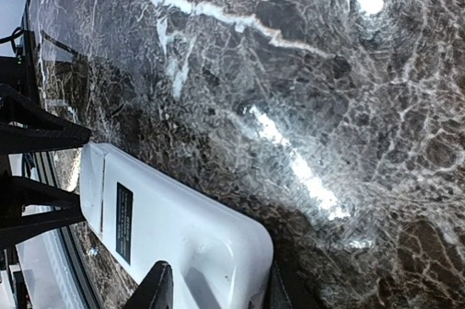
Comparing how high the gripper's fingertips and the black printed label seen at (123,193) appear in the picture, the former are lower.
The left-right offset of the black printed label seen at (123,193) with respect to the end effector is 44 millimeters left.
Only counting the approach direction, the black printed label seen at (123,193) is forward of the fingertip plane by 45 millimeters.
